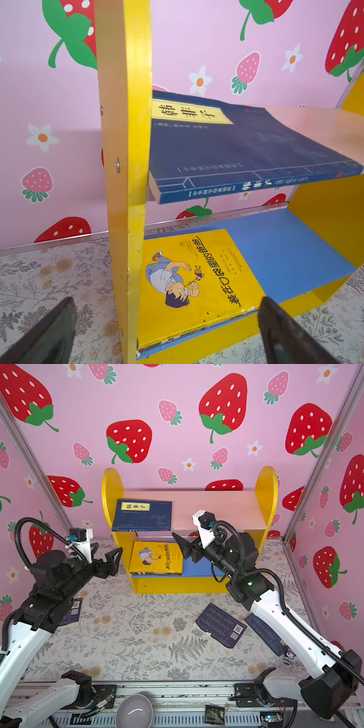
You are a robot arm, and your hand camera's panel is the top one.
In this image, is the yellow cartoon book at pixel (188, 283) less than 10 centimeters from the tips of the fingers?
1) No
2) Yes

1)

